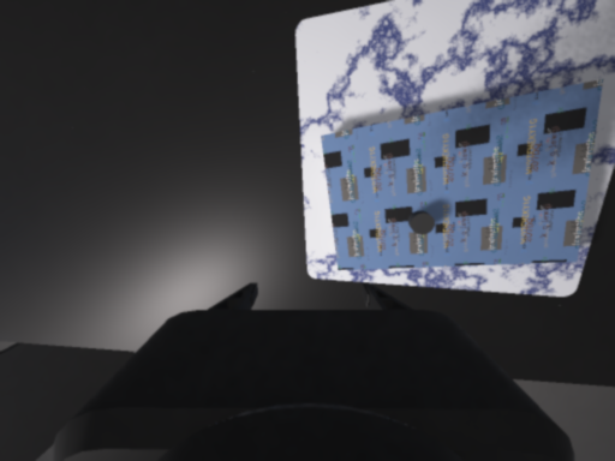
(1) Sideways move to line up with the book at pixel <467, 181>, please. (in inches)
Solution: right 5.5 in
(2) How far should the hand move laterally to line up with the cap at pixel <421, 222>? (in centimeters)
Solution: right 10.1 cm
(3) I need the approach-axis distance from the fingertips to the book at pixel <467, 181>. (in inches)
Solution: roughly 2.8 in
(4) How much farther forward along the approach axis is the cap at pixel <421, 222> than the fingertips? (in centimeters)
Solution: roughly 6.7 cm
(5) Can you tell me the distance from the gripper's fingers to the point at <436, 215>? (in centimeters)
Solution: roughly 14.6 cm
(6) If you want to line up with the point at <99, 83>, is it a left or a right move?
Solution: left
